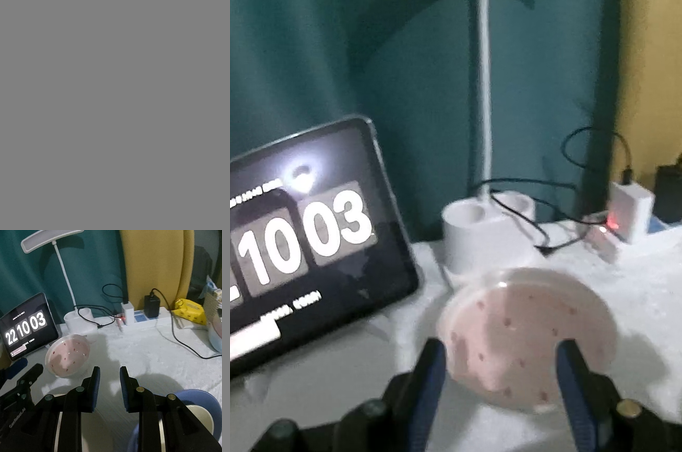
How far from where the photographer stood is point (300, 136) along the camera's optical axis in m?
0.253

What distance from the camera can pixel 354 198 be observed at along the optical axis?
0.891 feet

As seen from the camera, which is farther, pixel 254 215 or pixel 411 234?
pixel 411 234

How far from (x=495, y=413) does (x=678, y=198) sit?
31.2cm

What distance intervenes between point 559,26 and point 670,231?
265 mm

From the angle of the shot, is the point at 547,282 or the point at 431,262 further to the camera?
the point at 431,262

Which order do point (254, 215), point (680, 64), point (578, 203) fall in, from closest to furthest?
point (254, 215)
point (680, 64)
point (578, 203)

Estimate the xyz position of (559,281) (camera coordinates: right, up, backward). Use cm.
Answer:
(7.9, -4.2, -23.3)

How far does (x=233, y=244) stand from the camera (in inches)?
8.82

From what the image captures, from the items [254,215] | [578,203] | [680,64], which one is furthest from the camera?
[578,203]

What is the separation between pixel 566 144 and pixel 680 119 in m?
0.156

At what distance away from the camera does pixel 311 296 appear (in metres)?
0.250

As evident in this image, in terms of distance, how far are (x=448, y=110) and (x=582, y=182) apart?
0.189 meters

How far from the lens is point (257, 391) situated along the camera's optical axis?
0.210 metres

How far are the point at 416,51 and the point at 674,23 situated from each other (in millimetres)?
270

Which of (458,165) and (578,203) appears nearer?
(458,165)

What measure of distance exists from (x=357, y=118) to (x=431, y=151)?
0.082m

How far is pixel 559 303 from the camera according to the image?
9.19 inches

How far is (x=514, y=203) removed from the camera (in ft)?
1.030

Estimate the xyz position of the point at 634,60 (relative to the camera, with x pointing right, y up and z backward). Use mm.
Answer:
(181, 186, -272)

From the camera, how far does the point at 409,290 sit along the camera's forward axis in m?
0.286

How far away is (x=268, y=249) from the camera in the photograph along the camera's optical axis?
0.778ft

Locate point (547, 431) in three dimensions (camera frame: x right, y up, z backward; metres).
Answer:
(0.060, -0.139, -0.179)
